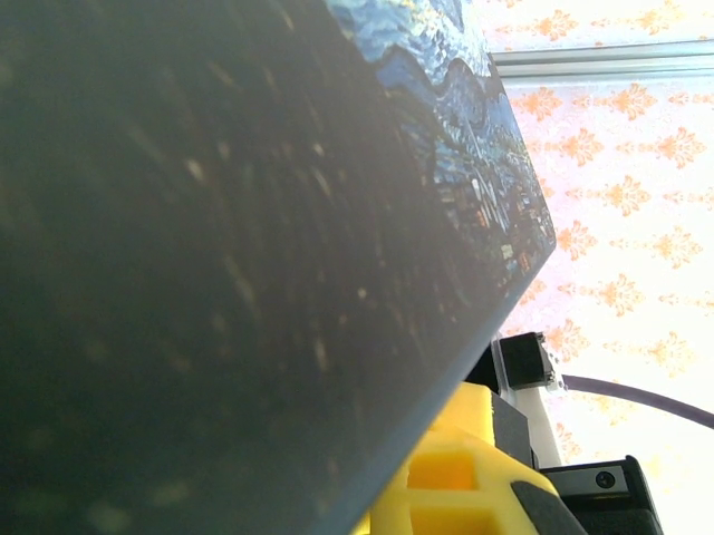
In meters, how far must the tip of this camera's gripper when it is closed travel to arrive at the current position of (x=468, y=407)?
0.035

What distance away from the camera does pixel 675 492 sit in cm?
53.5

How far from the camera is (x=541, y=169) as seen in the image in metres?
0.655

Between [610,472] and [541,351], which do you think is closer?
[610,472]

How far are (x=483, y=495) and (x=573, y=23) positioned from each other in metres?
0.717

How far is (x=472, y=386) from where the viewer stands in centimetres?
11.8

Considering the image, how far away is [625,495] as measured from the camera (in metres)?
0.143

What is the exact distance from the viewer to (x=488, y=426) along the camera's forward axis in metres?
0.112

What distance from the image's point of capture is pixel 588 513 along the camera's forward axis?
144 millimetres

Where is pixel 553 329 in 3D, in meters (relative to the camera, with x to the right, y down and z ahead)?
(0.283, 0.085, 0.611)

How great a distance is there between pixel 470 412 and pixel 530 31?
2.227ft

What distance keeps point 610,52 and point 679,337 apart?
409 mm

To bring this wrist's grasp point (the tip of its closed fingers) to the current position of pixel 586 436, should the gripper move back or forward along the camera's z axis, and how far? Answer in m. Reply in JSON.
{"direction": "forward", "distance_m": 0.481}

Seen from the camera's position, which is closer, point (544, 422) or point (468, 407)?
point (468, 407)

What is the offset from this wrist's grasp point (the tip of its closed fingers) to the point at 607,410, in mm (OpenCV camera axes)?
(336, 153, 479)

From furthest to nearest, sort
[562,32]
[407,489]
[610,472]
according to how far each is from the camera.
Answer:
1. [562,32]
2. [610,472]
3. [407,489]

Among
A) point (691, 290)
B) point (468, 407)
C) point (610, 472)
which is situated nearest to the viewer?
point (468, 407)

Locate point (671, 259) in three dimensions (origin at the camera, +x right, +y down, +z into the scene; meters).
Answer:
(0.428, -0.013, 0.582)

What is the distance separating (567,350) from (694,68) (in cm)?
42.8

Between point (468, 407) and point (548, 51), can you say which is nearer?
point (468, 407)

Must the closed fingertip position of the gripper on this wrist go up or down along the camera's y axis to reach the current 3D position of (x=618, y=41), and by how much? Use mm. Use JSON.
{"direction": "up", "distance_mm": 358}

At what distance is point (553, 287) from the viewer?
2.037 feet

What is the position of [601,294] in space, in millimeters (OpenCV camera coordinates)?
(344, 36, 600)

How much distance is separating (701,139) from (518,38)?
28.9cm

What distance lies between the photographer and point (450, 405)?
0.370 feet

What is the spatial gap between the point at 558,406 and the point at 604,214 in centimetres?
27.6

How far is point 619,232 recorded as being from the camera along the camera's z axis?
607mm
